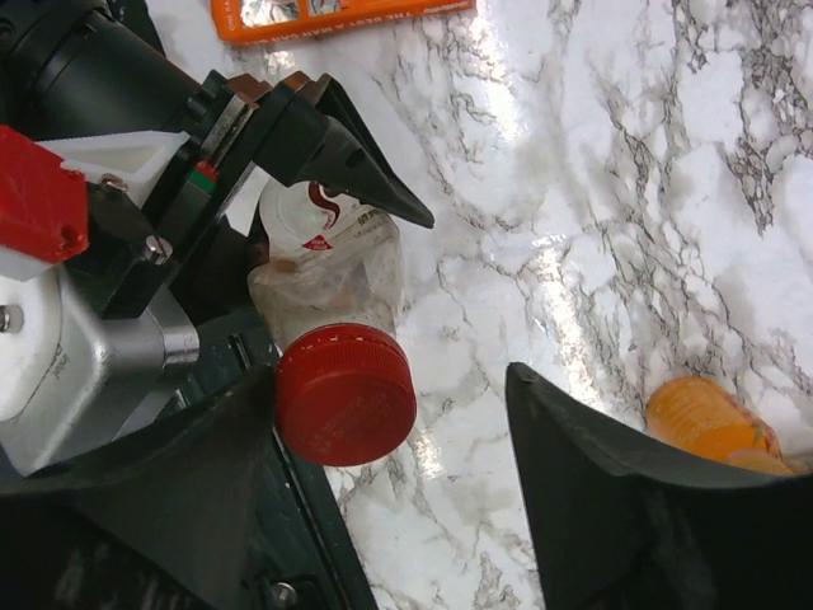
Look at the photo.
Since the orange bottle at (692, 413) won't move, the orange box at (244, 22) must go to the right in the image to meet it.
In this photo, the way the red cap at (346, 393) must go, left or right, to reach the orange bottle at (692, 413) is right.
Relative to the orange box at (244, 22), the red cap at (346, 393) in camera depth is closer.
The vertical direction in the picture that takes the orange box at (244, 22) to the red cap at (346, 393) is down.
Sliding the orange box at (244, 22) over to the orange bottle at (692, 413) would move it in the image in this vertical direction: down.
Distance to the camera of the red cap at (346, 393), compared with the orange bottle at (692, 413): closer.
